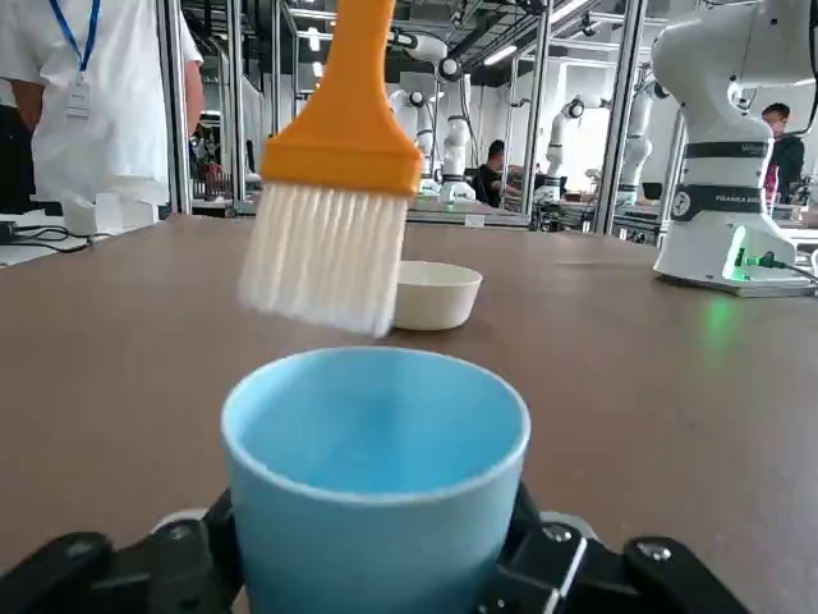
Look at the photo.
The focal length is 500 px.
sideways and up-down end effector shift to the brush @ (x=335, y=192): left: 1.6 cm / up: 8.8 cm
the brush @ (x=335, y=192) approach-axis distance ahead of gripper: 1.0 cm
